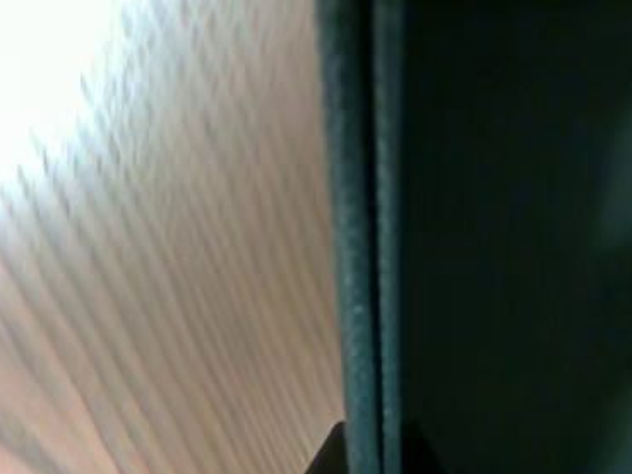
**From where this photo was taken, how far away is point (548, 117)? I need it in inches. Answer in JSON.**
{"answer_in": 4.5}

**Distance of point (560, 358) from the lens? I need it in inches. Answer in JSON.**
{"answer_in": 5.7}

**In this picture, how far from the camera is point (31, 33)? I need it in inches. Answer in JSON.**
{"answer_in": 5.0}

**Checking: how far is point (560, 358) from point (262, 166)? I need it in inches. Answer in JSON.**
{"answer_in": 3.7}

**What's the distance to point (262, 166) from the camera position? I need it in inches. Answer in JSON.**
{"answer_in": 5.2}

